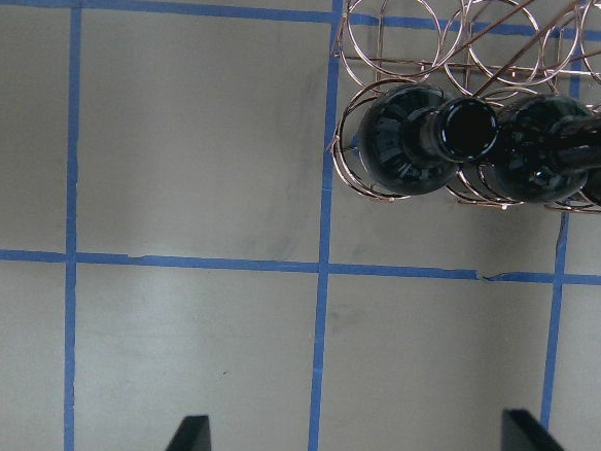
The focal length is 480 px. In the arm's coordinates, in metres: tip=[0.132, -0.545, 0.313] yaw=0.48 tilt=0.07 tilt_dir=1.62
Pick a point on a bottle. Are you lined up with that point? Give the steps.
Bottle: pixel (419, 132)
Spot straight below the gripper: (320, 297)
Error right in the picture ≈ 0.046 m
Error up in the picture ≈ 0.115 m
Picture right, in the arm's axes = (cos(yaw), sin(yaw)) = (cos(0.48), sin(0.48)) = (0.887, 0.462)
Picture up, in the arm's axes = (-sin(yaw), cos(yaw)) = (-0.462, 0.887)
Move = error right * picture right + error up * picture up = 0.046 * (0.887, 0.462) + 0.115 * (-0.462, 0.887) = (-0.012, 0.123) m
Target = tip + move = (0.132, -0.545) + (-0.012, 0.123) = (0.120, -0.422) m
Distance to move = sqrt((-0.012)^2 + 0.123^2) = 0.124 m
Lined up (within 0.02 m)? 0.124 >= 0.02, so no
